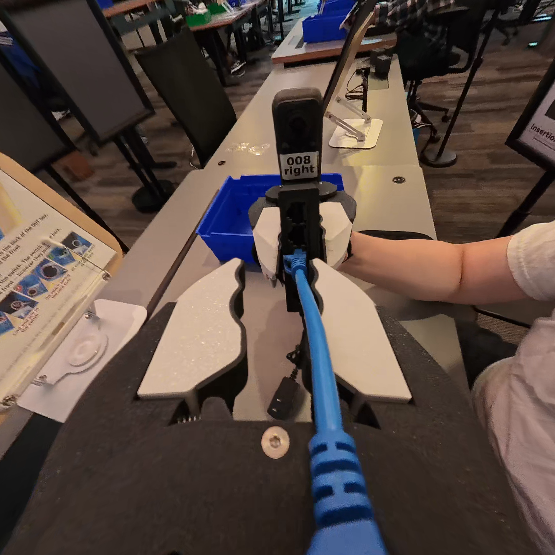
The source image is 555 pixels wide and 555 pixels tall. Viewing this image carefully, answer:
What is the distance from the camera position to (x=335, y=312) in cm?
9.0

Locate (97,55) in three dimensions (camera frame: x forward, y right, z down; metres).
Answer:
(0.689, -0.526, -0.648)

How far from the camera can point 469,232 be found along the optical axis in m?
1.397

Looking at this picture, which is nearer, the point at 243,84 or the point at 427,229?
the point at 427,229

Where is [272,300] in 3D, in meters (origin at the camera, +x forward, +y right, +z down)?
(0.485, -0.011, 0.047)

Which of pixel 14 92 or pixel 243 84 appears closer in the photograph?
pixel 14 92

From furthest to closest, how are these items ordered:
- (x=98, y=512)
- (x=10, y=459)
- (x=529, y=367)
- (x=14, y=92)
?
(x=14, y=92) > (x=10, y=459) > (x=529, y=367) > (x=98, y=512)

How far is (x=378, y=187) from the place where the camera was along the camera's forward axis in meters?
0.652

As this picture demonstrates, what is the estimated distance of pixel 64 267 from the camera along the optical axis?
1.190ft

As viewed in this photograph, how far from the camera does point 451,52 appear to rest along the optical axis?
61.70 inches

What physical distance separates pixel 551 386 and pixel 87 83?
1.196 m

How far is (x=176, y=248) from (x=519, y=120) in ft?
3.082

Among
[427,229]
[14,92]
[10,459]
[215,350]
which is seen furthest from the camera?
[14,92]

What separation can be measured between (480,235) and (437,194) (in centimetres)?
42.5

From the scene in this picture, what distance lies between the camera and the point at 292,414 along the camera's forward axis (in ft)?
1.188

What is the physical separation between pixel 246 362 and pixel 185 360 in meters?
0.018

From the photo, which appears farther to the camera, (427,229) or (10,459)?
(427,229)

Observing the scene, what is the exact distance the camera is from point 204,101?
47.12 inches

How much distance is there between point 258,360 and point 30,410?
1.360 feet

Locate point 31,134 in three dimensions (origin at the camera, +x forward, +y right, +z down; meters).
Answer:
(0.781, -0.814, -0.474)

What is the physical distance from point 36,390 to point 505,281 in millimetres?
787

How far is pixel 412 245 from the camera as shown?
1.143 ft

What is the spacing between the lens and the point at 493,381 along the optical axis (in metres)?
0.385
